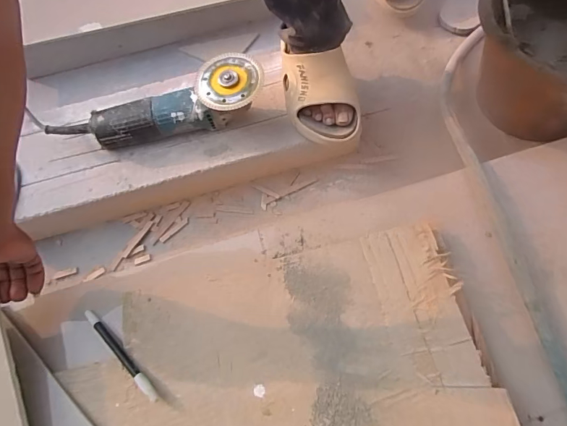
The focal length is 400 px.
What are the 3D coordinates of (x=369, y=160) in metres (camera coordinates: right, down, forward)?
(0.147, -0.092, 0.680)

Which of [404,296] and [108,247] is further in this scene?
[108,247]

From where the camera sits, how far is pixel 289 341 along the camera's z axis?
0.483m

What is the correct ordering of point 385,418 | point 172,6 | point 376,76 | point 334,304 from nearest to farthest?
point 385,418 → point 334,304 → point 376,76 → point 172,6

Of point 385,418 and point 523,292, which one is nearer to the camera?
point 385,418

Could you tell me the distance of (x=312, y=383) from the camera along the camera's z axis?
463mm

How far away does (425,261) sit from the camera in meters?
0.484

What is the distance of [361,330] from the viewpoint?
474 millimetres

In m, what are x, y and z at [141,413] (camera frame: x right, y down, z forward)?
(-0.154, 0.217, 0.467)

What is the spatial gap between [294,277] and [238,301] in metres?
0.074

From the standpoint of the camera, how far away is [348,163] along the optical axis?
2.234ft

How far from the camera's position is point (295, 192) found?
669mm

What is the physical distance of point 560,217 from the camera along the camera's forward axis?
53.7cm

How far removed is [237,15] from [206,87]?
31.5cm

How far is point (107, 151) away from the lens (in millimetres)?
635

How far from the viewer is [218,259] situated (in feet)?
2.058

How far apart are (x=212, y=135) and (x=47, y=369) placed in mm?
365

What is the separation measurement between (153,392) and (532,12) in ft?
2.578

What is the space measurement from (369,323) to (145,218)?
1.283 feet

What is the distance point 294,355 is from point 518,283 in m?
0.292

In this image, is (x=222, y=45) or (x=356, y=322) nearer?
(x=356, y=322)

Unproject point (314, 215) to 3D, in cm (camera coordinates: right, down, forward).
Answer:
(5.1, 0.3, 64.8)

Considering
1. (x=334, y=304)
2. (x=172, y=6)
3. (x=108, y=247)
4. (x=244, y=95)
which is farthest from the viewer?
(x=172, y=6)
